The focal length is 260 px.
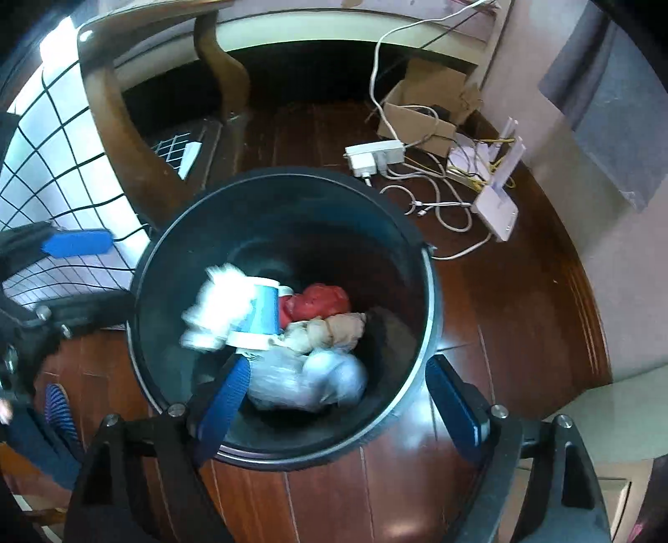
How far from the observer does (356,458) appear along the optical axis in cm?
33.1

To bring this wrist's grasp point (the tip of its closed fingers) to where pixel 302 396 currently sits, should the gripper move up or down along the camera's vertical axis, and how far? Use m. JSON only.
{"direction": "down", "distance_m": 0.071}

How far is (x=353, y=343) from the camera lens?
0.986 feet

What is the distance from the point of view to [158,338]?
18.6 centimetres

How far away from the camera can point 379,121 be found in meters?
0.58

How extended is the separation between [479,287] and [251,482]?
1.752ft

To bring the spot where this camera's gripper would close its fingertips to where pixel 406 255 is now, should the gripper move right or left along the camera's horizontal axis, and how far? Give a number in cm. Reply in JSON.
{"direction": "right", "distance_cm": 5.2}

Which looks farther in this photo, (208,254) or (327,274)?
(327,274)

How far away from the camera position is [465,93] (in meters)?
0.55

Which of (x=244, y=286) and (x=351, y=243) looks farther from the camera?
(x=244, y=286)

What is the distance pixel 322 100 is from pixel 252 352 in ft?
2.68

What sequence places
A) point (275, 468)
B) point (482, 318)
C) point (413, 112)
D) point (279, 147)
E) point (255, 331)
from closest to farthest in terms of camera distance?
point (275, 468), point (255, 331), point (482, 318), point (413, 112), point (279, 147)

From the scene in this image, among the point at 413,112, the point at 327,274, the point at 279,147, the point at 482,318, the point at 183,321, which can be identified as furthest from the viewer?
the point at 279,147

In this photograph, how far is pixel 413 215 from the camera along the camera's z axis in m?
0.50

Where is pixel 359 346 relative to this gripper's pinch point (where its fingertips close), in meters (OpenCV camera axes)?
(0.026, 0.036, 0.182)

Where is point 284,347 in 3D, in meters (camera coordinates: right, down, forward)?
(-0.060, 0.067, 0.282)

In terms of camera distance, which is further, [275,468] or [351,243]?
[351,243]

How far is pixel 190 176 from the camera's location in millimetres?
428

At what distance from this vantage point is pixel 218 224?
0.23 meters

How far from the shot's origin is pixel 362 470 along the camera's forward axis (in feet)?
1.06

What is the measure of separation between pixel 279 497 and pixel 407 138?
2.666ft

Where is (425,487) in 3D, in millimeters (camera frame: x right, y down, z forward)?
(145, 327, 308)

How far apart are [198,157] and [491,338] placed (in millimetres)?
714

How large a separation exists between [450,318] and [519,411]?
0.24 meters

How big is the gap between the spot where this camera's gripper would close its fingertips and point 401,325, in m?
0.11

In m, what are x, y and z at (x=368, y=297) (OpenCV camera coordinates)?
(0.036, 0.010, 0.295)

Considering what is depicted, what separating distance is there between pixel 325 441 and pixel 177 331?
7.28 inches
